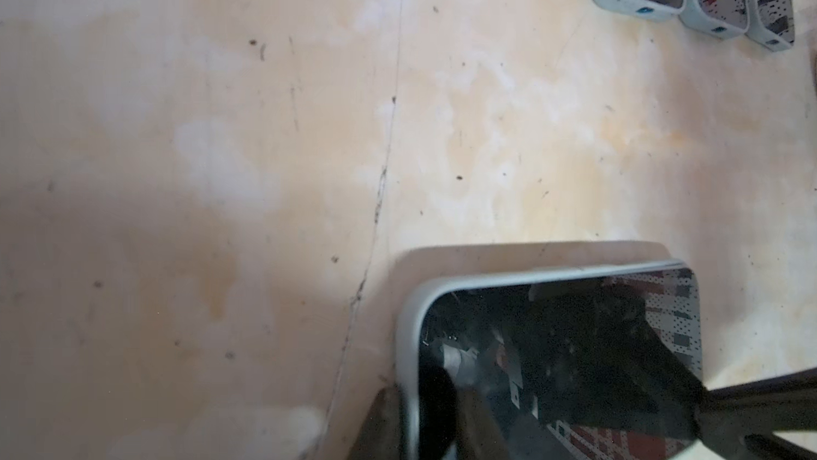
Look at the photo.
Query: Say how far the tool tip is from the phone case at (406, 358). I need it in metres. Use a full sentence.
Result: From the fingertips, the distance to the phone case at (406, 358) comes to 0.013m.
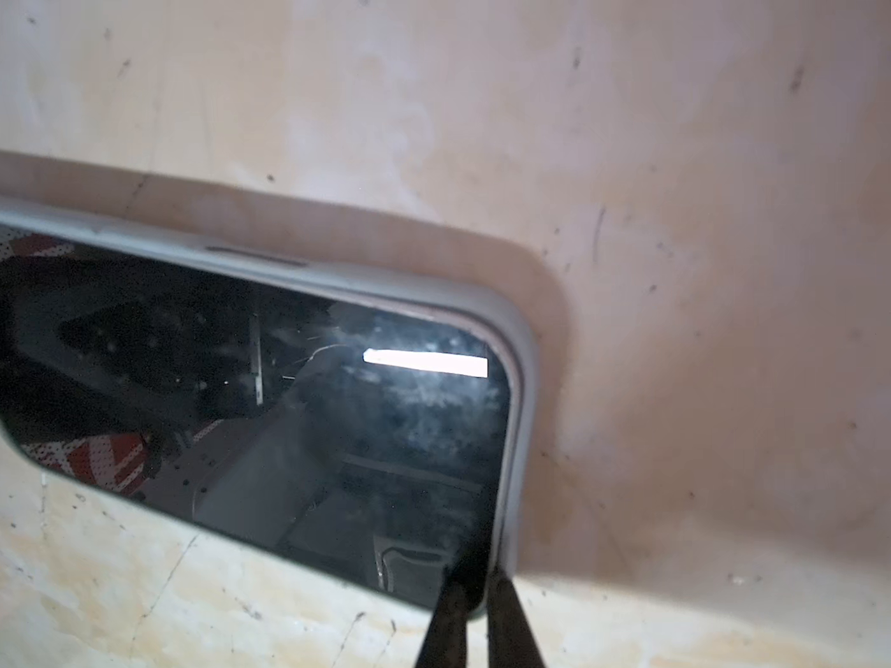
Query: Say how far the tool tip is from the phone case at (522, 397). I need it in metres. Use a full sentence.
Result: From the fingertips, the distance to the phone case at (522, 397) comes to 0.049m.
